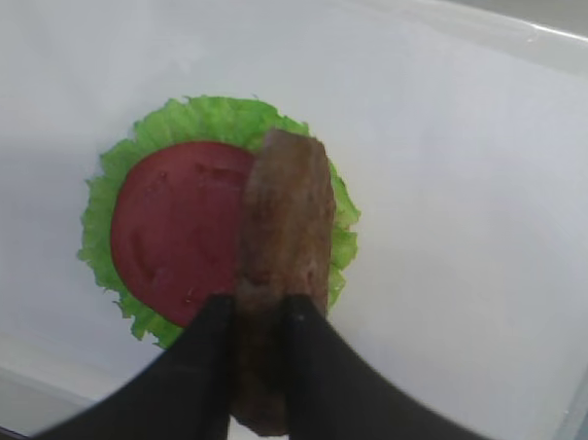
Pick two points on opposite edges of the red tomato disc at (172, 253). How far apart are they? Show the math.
True span ≈ 7.8 cm
Edge pixels: (163, 316), (189, 143)
Span in the image = sqrt((189 - 163)^2 + (316 - 143)^2) = 175 px
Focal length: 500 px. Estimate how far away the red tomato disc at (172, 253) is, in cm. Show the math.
Distance from the camera = focal length * true span / span in the image = 500 * 7.8 / 175 = 22.3 cm
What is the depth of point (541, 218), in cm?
21.4
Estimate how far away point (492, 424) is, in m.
0.233
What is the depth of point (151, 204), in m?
0.220
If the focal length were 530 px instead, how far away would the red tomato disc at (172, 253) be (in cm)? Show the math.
Distance from the camera = focal length * true span / span in the image = 530 * 7.8 / 175 = 23.6 cm
